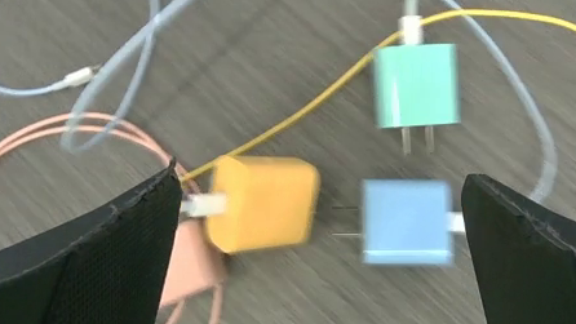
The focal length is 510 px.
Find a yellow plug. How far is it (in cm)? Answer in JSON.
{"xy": [269, 194], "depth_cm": 23.0}
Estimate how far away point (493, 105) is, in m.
0.29
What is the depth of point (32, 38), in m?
0.29
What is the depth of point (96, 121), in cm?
28.0
